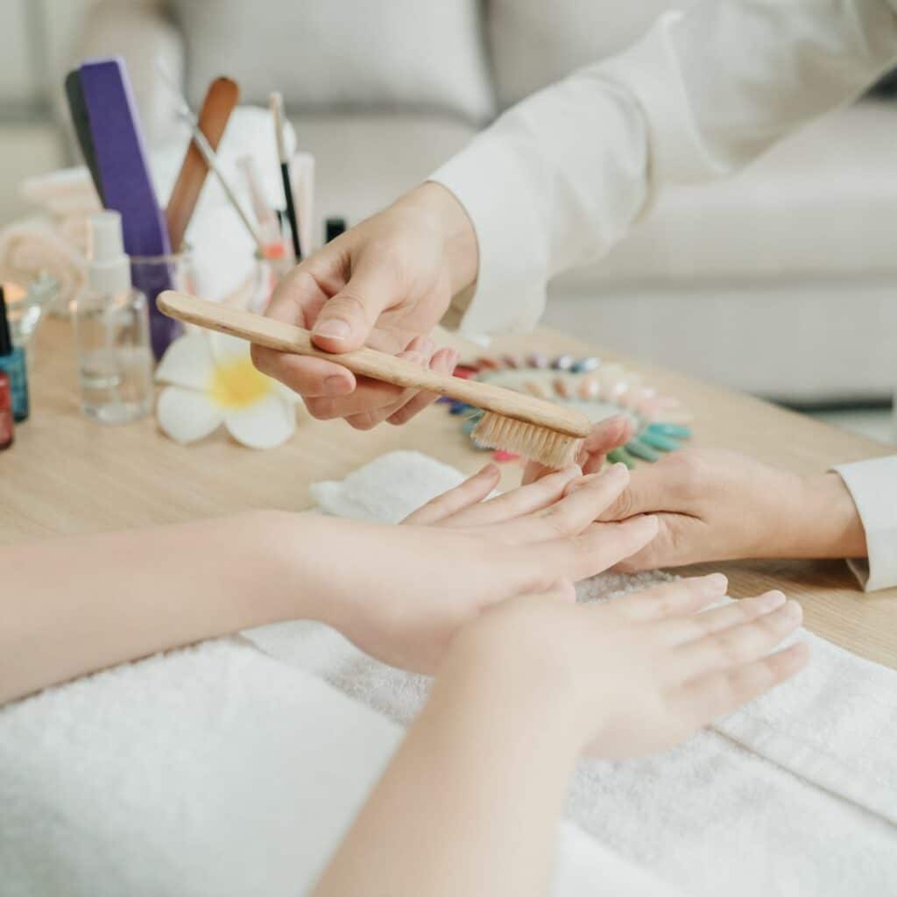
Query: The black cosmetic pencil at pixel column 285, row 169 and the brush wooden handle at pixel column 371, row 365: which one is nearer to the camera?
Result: the brush wooden handle
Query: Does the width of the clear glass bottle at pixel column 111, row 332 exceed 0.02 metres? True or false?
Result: true
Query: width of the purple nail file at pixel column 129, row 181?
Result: 0.028 metres
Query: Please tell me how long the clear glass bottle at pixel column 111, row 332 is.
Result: 0.128 metres
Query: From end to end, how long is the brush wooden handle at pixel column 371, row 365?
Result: 0.217 metres
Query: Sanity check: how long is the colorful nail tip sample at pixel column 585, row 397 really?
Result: 0.148 metres
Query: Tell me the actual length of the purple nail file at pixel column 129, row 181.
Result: 0.179 metres
